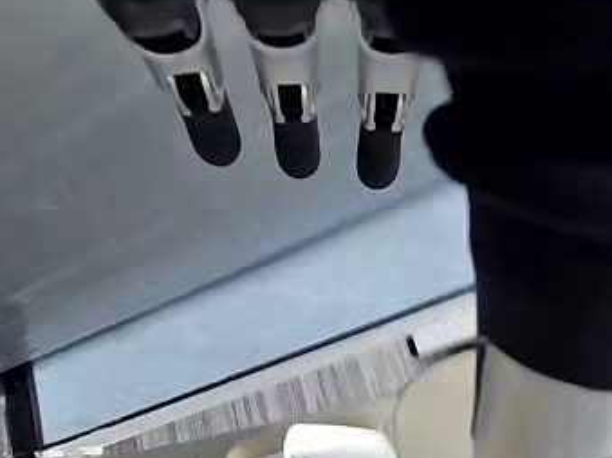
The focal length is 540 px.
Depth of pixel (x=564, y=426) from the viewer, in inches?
It's 2.4 in away.

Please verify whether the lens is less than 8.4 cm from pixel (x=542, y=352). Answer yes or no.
yes

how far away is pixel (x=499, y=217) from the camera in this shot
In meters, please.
Depth: 0.053 m.

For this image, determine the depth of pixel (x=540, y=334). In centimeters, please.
It's roughly 5.7 cm from the lens.

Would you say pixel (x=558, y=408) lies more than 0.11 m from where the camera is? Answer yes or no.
no

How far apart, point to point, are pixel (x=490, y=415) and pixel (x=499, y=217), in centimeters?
About 3.2 cm apart.

